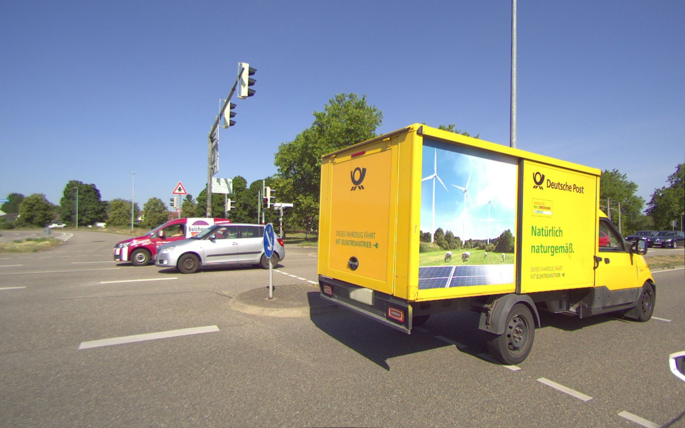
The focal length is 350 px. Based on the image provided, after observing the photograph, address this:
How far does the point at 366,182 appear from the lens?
281 cm

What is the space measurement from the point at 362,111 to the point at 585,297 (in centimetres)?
416

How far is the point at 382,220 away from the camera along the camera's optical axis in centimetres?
290

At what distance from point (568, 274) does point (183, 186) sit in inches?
815

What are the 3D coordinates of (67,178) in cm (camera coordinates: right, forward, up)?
(-5998, 7595, 788)

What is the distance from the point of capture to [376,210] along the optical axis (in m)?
2.86

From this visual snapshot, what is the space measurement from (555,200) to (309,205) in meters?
3.09

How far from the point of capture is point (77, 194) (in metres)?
75.5

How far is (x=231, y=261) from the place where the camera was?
1094 cm

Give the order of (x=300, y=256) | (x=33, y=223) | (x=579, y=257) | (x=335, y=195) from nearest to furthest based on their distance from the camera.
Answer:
(x=335, y=195) → (x=300, y=256) → (x=579, y=257) → (x=33, y=223)

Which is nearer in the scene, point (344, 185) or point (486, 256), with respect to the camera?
point (344, 185)

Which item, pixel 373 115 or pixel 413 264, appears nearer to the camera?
pixel 373 115

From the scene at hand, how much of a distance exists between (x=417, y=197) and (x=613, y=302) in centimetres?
416

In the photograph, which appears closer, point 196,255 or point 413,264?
point 413,264

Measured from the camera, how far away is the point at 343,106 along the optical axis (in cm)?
261

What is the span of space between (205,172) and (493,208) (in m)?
16.9

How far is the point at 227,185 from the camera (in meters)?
18.7

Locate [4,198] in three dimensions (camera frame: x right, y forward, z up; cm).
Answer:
(-1925, 1984, 98)

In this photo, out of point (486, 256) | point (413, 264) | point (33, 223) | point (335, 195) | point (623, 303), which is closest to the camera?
point (335, 195)

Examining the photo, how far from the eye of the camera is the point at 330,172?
8.56 ft

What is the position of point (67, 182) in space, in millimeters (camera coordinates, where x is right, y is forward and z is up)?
(-59766, 75588, 6968)

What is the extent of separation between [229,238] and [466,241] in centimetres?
893

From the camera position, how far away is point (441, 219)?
324 cm
